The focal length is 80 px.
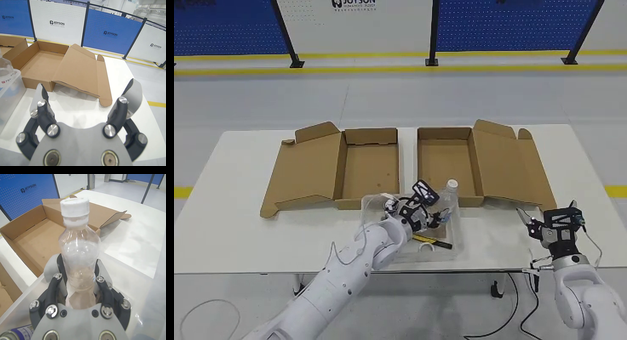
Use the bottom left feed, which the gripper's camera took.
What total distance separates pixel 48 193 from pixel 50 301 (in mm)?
2771

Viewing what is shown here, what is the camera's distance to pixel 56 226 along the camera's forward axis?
1.154ft

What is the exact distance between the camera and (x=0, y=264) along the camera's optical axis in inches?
9.35

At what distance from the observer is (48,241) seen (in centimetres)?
30.5

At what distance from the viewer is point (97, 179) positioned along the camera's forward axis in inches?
131.79

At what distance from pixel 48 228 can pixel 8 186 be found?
6.766ft

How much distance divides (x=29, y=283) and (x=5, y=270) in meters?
0.12

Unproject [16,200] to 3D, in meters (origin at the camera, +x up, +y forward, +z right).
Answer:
(1.267, 1.532, -1.472)

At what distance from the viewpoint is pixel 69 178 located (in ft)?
7.11

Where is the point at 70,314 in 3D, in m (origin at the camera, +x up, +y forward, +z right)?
(-0.045, 0.056, -0.010)

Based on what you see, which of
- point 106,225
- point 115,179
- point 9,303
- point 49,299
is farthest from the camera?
point 115,179

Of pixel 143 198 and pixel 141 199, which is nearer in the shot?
pixel 143 198

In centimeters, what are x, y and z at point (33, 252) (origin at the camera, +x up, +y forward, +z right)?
(1.7, 27.5, -18.8)

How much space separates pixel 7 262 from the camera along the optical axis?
0.837 ft

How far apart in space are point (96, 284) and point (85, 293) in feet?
0.41

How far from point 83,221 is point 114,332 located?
0.335 ft

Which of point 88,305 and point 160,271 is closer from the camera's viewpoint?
point 88,305

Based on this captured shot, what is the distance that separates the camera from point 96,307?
0.202 feet

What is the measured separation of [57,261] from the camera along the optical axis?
0.372ft

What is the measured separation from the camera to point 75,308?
17.7cm

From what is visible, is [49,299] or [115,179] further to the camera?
[115,179]

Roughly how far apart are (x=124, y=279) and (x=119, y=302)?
0.17 metres

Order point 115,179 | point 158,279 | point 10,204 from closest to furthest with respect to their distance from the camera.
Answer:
point 158,279 → point 10,204 → point 115,179
